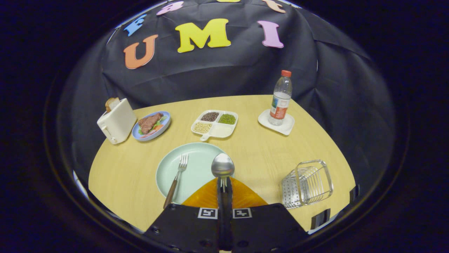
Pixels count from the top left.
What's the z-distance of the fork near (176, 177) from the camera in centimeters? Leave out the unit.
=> 23.9
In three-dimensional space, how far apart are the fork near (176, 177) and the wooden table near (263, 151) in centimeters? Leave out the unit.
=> 25.5
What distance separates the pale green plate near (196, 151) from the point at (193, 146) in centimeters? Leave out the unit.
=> 2.1
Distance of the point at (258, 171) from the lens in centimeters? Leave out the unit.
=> 26.6
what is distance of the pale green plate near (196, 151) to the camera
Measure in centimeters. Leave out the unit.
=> 31.7
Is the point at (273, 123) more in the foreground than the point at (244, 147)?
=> nope
